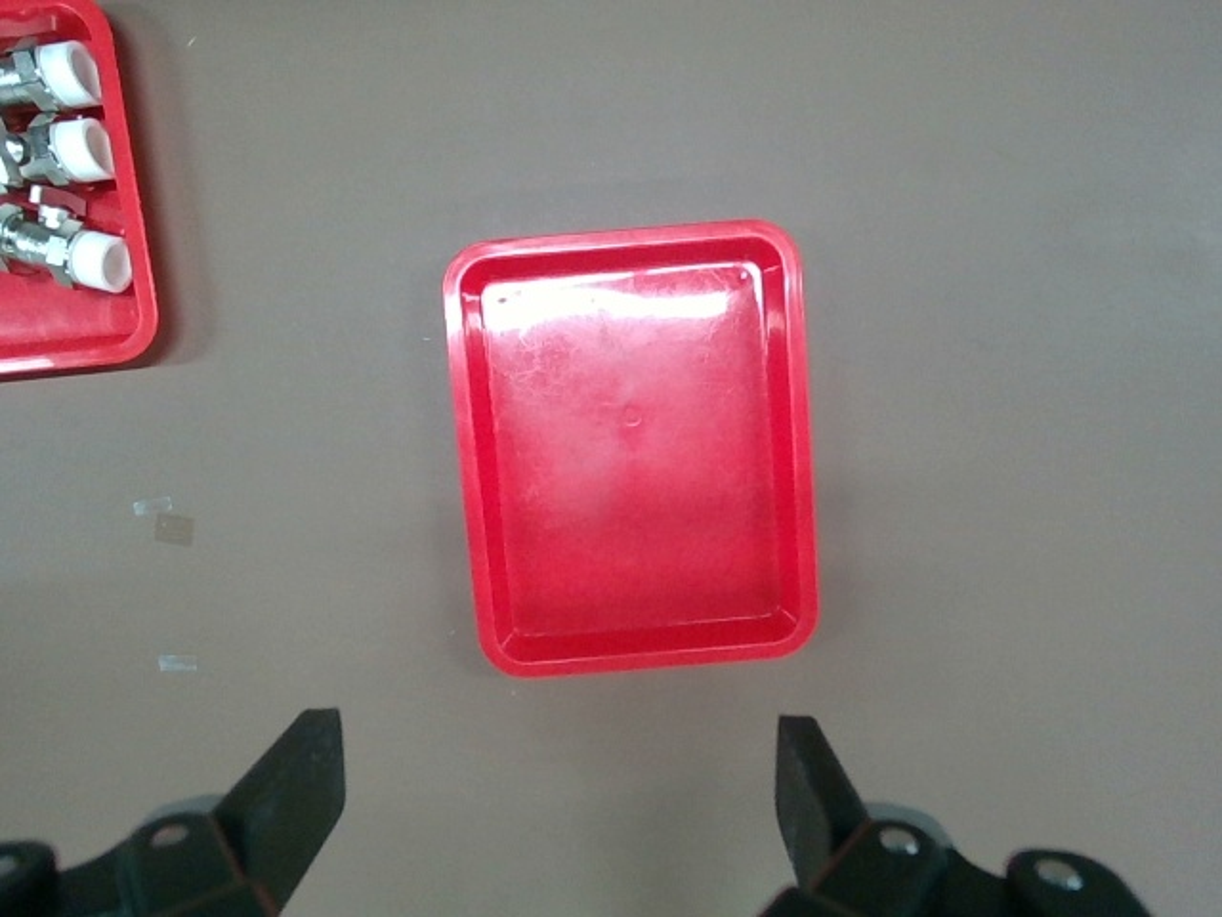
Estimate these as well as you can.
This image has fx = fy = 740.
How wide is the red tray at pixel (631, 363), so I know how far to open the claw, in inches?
10.2 inches

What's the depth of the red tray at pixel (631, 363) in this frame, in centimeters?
57.4 centimeters

